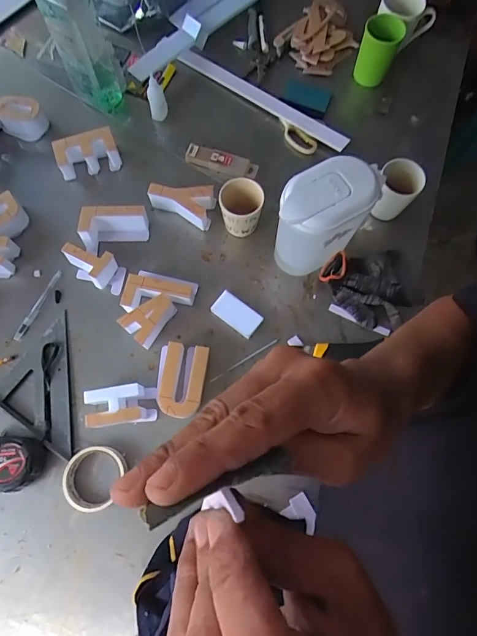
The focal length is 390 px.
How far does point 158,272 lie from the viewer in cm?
70.8

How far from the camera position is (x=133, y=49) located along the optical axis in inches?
35.70

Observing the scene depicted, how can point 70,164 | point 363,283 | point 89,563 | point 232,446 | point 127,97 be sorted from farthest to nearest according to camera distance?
point 127,97, point 70,164, point 363,283, point 89,563, point 232,446

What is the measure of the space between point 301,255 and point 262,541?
527 millimetres

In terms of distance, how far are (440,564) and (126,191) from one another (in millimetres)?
796

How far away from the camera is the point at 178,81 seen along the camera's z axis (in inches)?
35.36

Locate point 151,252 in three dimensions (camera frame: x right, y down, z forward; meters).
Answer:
(-0.163, -0.123, 0.734)

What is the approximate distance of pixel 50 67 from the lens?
35.16 inches

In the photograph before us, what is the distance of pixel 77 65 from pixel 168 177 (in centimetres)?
25.9

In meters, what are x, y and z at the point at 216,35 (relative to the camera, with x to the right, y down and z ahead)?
(-0.050, -0.647, 0.900)

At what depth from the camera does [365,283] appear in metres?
0.69

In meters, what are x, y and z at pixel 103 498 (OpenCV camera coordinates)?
(-0.207, 0.276, 0.601)

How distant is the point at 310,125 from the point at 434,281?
3.133ft

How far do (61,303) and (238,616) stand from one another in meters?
0.67

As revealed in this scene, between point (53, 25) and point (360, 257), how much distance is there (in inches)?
26.55

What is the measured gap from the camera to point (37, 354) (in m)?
0.67

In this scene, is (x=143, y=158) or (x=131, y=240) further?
(x=143, y=158)

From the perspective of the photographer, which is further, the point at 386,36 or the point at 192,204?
the point at 386,36

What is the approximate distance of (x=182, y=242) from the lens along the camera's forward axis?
73.0 cm

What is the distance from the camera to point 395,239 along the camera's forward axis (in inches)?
28.81

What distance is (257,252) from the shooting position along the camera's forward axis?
2.366 ft

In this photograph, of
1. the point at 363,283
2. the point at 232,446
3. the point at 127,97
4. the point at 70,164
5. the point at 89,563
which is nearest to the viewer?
the point at 232,446

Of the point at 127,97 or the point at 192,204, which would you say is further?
the point at 127,97
